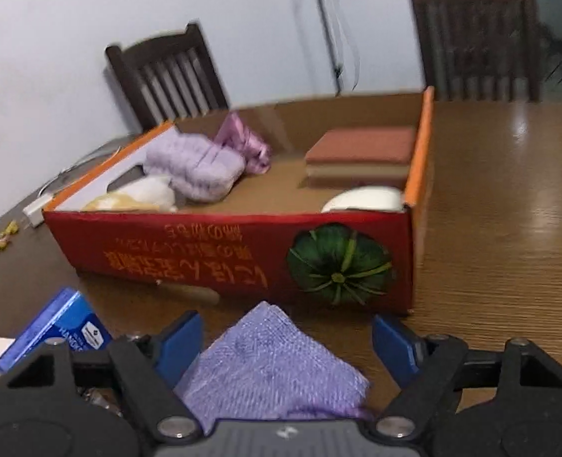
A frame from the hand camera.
Checking the spot at [162, 322] against the spot at [220, 166], the one with less depth is the spot at [162, 322].
The distance between the camera and the spot at [68, 218] comes out to 10.9 inches.
The photo places the spot at [298, 28] at a depth of 68.3 inches.
By my estimate, the spot at [395, 82] is 67.8 inches from the camera.
